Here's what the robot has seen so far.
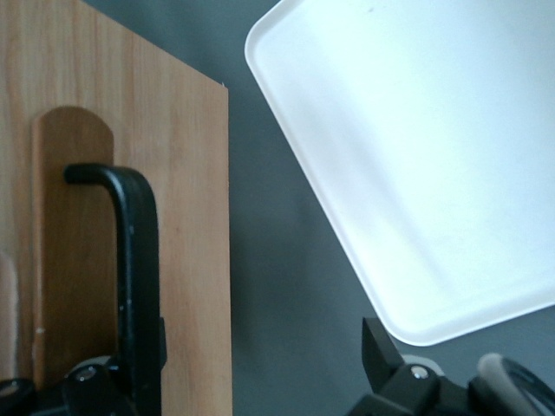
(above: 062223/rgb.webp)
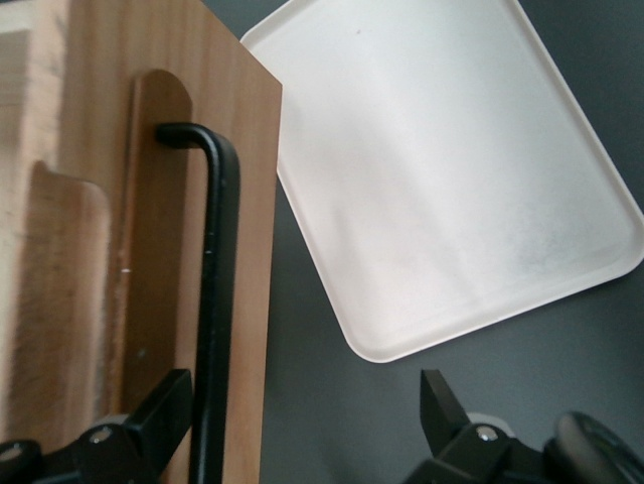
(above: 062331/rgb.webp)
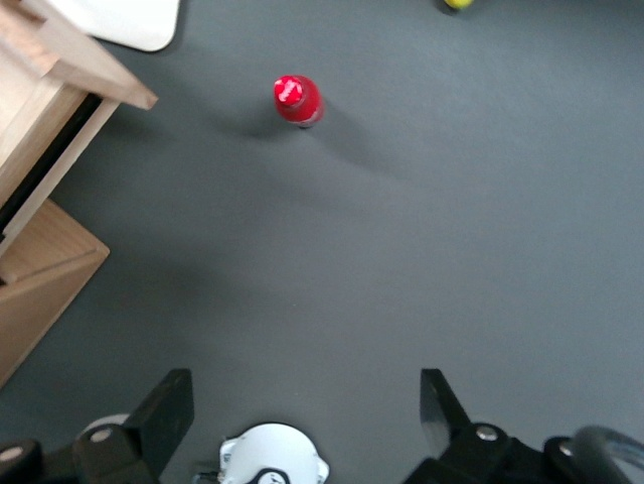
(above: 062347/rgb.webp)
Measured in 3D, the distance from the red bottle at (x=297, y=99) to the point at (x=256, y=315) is 36 cm.
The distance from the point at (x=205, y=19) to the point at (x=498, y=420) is 78 cm.
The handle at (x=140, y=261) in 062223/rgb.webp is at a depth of 11 cm.
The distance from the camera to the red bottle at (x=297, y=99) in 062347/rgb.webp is 37 cm.
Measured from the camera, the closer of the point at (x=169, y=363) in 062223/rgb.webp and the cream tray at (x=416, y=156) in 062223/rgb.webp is the point at (x=169, y=363) in 062223/rgb.webp.
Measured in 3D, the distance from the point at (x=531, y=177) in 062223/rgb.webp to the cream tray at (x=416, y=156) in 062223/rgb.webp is 9 cm.
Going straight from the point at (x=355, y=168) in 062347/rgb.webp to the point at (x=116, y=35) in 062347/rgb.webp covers 37 cm.
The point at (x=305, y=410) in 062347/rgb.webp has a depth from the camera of 66 cm.
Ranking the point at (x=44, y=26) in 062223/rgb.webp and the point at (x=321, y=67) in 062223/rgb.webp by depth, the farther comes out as the point at (x=321, y=67) in 062223/rgb.webp.
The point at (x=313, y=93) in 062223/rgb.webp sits 36 cm from the camera.
